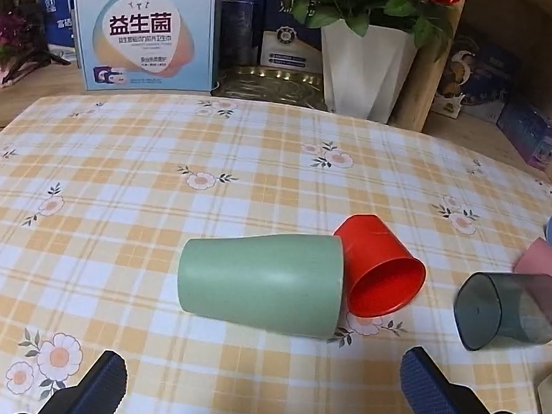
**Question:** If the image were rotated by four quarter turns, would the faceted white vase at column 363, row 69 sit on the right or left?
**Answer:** right

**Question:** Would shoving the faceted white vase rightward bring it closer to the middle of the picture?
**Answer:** no

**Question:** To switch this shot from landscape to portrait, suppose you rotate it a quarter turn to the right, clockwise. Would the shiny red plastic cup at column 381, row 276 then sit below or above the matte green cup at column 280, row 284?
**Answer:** below

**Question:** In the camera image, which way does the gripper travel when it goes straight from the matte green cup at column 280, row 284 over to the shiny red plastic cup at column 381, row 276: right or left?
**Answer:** right

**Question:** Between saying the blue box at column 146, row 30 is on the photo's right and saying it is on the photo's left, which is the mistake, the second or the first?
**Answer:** the first

